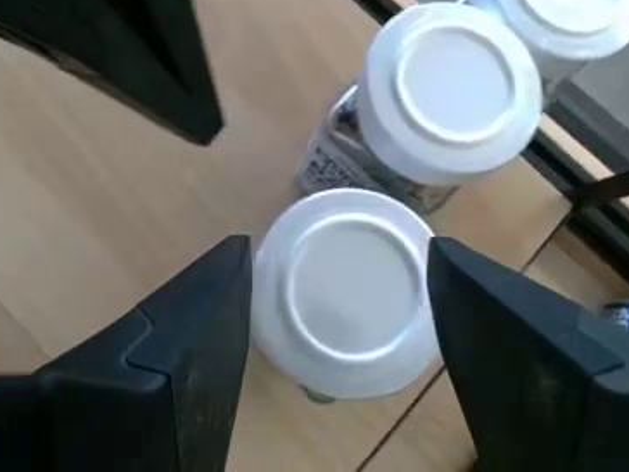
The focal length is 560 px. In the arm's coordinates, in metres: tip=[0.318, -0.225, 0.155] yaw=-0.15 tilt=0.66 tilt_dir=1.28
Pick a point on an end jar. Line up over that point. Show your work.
End jar: at (344, 287)
Spot straight below the gripper: (331, 266)
Gap right in the picture: about 0.003 m
Gap up in the picture: about -0.005 m
Picture right, in the arm's axes = (cos(yaw), sin(yaw)) = (cos(-0.15), sin(-0.15)) = (0.989, -0.149)
Picture up, in the arm's axes = (-sin(yaw), cos(yaw)) = (0.149, 0.989)
Move = gap right * picture right + gap up * picture up = 0.003 * (0.989, -0.149) + (-0.005) * (0.149, 0.989) = (0.002, -0.005) m
New position = tip + move = (0.318, -0.225) + (0.002, -0.005) = (0.320, -0.230) m
Length of the move = sqrt(0.002^2 + (-0.005)^2) = 0.005 m
Lined up to begin with (within 0.02 m)? 0.005 < 0.02, so yes
